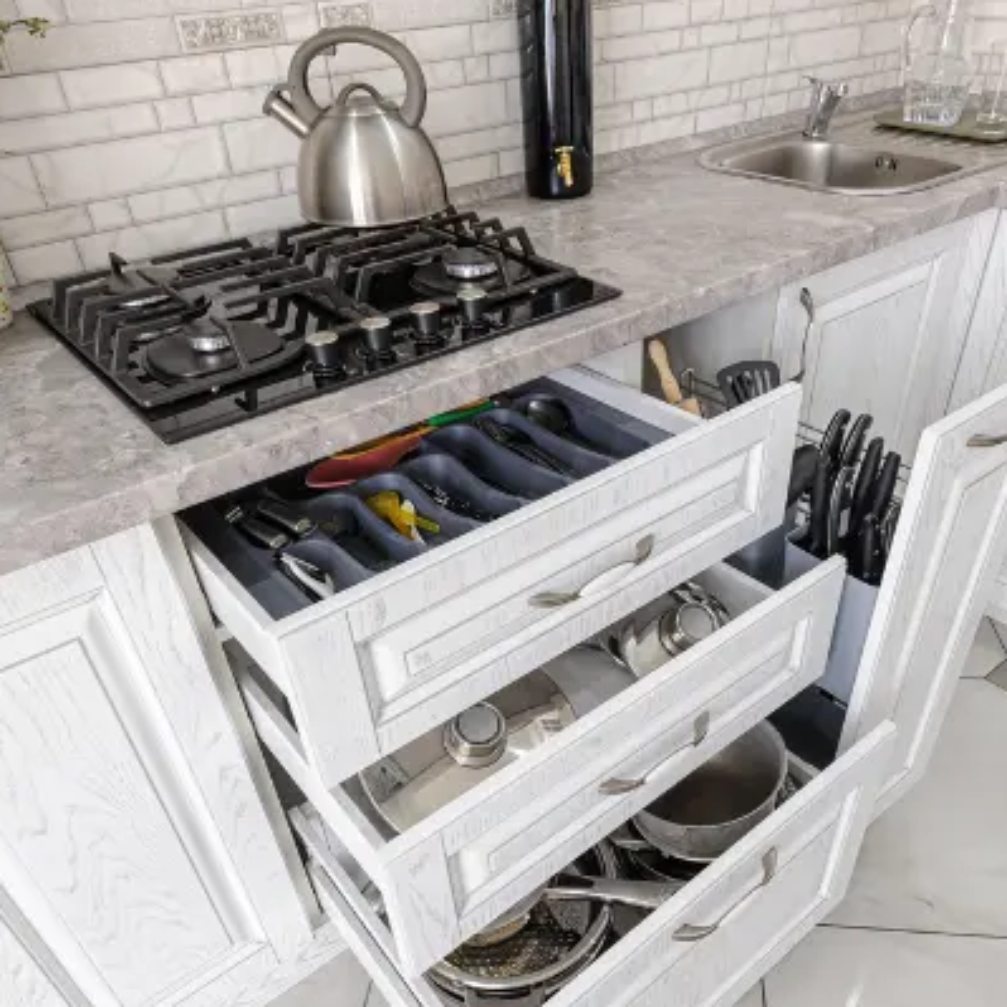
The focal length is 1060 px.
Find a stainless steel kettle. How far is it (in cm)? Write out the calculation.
Location: (359, 140)
Opposite edges: (316, 34), (394, 223)
Size in pixels = √((394 - 316)² + (223 - 34)²) = 204 px
Actual size ≈ 23.7 cm
Distance = focal length · actual size / size in pixels = 1060 · 23.7 / 204 = 123.1 cm
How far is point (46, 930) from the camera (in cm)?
111.2
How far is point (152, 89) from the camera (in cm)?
130.4
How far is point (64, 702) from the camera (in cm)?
100.9
